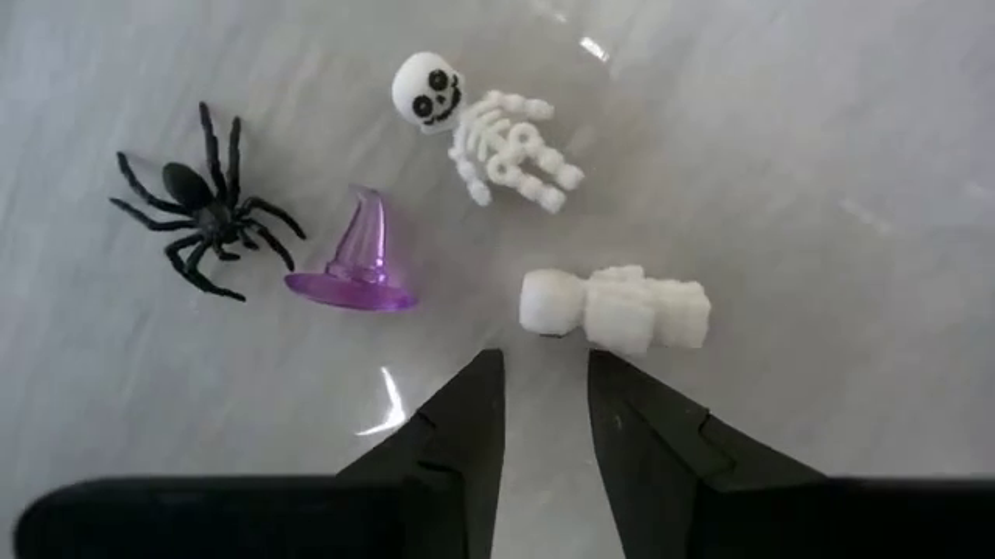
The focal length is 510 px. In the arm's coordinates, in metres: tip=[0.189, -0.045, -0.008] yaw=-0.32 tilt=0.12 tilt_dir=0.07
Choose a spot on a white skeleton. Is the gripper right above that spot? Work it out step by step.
White skeleton: pixel (499, 140)
Spot straight below the gripper: (546, 369)
Gap right in the image ≈ -0.011 m
Gap up in the image ≈ 0.049 m
Image right, in the arm's axes = (cos(yaw), sin(yaw)) = (cos(-0.32), sin(-0.32)) = (0.949, -0.315)
Image up, in the arm's axes = (-sin(yaw), cos(yaw)) = (0.315, 0.949)
Move = gap right · image right + gap up · image up = -0.011 · (0.949, -0.315) + 0.049 · (0.315, 0.949) = (0.005, 0.050) m
Goal = tip + move = (0.189, -0.045) + (0.005, 0.050) = (0.194, 0.005) m
Distance to move = √(0.005² + 0.050²) = 0.050 m
Lined up (within 0.02 m)? 0.050 ≥ 0.02, so no
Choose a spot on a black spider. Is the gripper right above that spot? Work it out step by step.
Black spider: pixel (223, 222)
Spot straight below the gripper: (546, 369)
Gap right in the image ≈ -0.061 m
Gap up in the image ≈ 0.035 m
Image right, in the arm's axes = (cos(yaw), sin(yaw)) = (cos(-0.32), sin(-0.32)) = (0.949, -0.315)
Image up, in the arm's axes = (-sin(yaw), cos(yaw)) = (0.315, 0.949)
Move = gap right · image right + gap up · image up = -0.061 · (0.949, -0.315) + 0.035 · (0.315, 0.949) = (-0.047, 0.052) m
Goal = tip + move = (0.189, -0.045) + (-0.047, 0.052) = (0.142, 0.007) m
Distance to move = √((-0.047)² + 0.052²) = 0.070 m
Lined up (within 0.02 m)? 0.070 ≥ 0.02, so no
